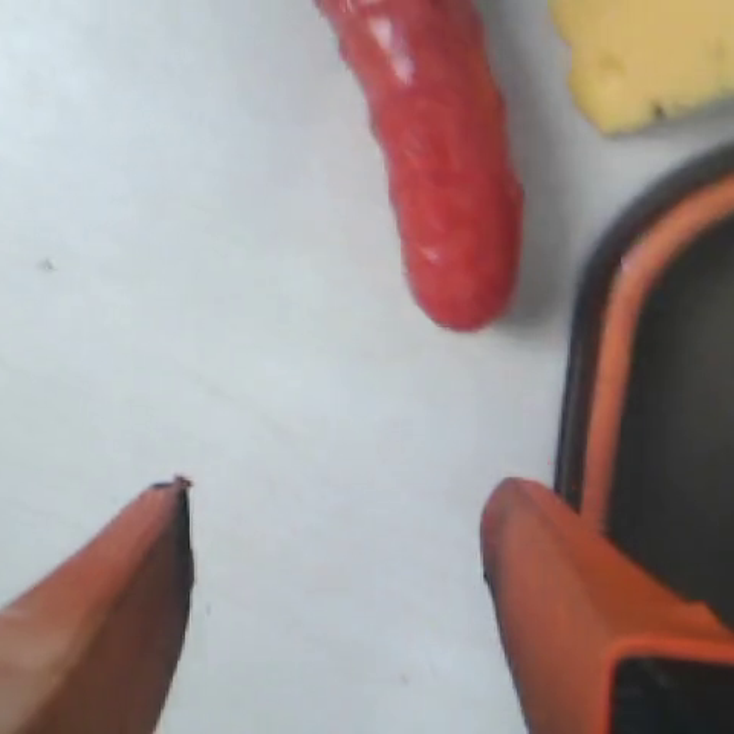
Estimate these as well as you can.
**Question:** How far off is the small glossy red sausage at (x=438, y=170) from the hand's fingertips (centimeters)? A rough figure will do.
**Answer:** 7 cm, roughly.

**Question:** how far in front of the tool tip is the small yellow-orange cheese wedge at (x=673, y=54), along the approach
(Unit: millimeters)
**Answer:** Roughly 58 mm ahead of the tips.

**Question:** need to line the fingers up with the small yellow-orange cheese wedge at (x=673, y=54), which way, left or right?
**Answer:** It's right for the small yellow-orange cheese wedge at (x=673, y=54).

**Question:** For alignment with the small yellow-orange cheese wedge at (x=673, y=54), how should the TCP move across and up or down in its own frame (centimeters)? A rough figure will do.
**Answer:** The sideways and vertical offset from the gripper's axis to the small yellow-orange cheese wedge at (x=673, y=54) is 7 cm to the right and 7 cm up.

